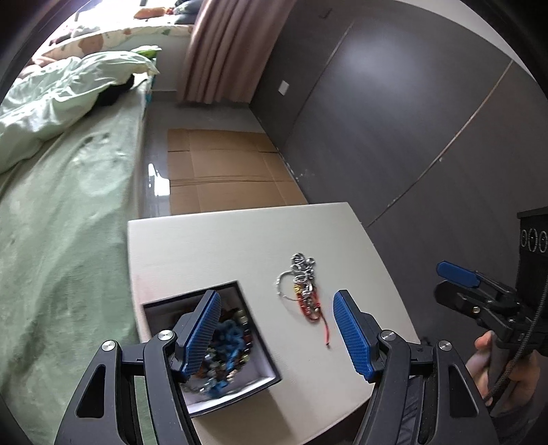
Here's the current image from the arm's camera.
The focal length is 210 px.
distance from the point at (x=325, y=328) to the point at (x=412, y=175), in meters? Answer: 0.62 m
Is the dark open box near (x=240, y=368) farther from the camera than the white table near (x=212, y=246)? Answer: No
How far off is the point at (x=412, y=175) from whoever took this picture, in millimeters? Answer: 597 mm
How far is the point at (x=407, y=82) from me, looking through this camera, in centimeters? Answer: 50 cm
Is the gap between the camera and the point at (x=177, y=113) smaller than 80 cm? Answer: No
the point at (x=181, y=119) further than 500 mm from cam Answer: Yes
